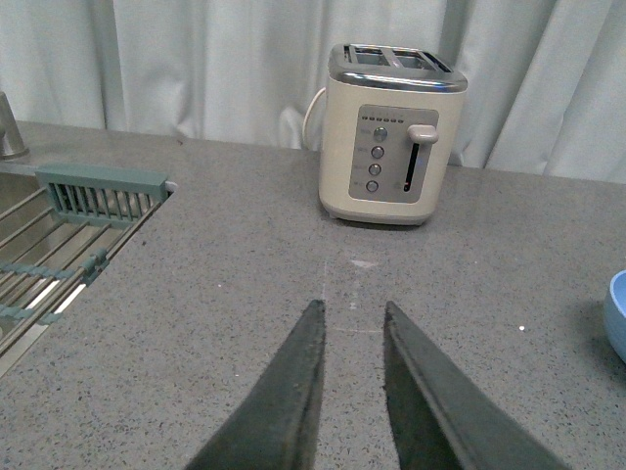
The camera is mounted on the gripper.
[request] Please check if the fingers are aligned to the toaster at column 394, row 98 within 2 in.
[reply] Nope
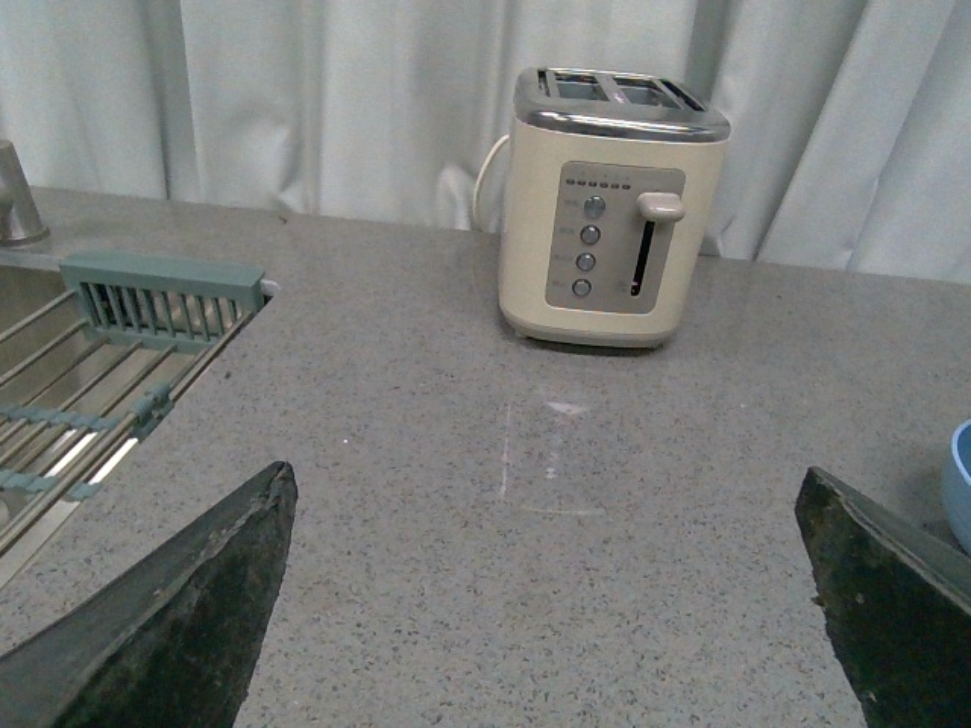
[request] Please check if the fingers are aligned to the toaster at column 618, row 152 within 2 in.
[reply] Nope
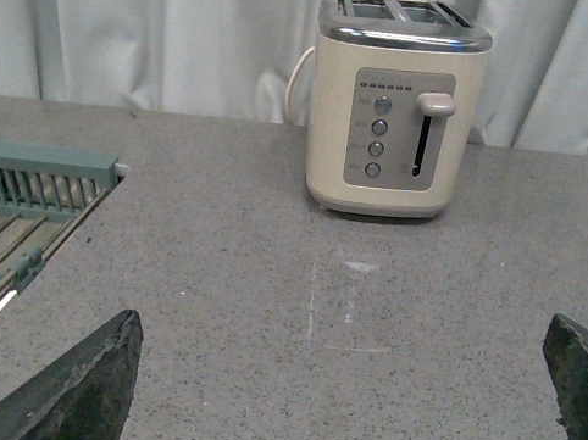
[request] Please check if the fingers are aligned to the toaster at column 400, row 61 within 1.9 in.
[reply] Nope
